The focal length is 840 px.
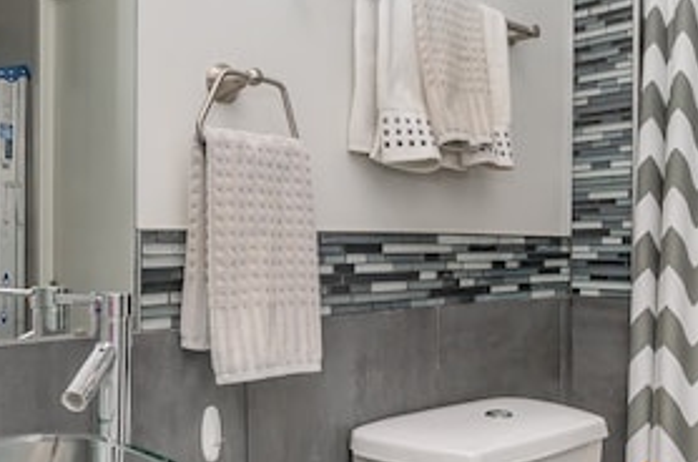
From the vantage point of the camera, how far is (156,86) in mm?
1215

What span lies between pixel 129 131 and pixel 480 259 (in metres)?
0.83

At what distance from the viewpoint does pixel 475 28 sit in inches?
63.4

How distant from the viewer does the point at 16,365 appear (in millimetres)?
1063

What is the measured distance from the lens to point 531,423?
1445 mm

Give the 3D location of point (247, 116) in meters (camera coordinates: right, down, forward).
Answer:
(-0.16, -0.18, 1.33)

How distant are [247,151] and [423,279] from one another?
1.72 feet

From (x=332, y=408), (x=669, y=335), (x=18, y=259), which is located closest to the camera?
(x=18, y=259)

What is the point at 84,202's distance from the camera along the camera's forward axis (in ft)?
3.91

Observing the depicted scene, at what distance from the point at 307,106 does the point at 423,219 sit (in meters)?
0.34

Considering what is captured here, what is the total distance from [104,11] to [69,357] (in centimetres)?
48

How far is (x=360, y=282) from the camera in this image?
149 cm

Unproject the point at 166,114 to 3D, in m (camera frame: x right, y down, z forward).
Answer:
(-0.26, -0.17, 1.22)

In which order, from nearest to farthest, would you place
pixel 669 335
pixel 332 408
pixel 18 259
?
pixel 18 259 < pixel 332 408 < pixel 669 335

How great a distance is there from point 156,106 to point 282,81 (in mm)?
245

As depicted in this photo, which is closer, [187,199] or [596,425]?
[187,199]

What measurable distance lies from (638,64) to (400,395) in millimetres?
927

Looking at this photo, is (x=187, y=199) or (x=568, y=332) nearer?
(x=187, y=199)

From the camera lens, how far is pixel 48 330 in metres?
1.12

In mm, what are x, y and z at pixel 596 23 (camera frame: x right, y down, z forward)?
(567, -471, 1943)

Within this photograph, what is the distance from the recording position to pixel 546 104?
1935mm

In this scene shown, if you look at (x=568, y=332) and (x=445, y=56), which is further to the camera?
(x=568, y=332)

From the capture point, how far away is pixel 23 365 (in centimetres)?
107
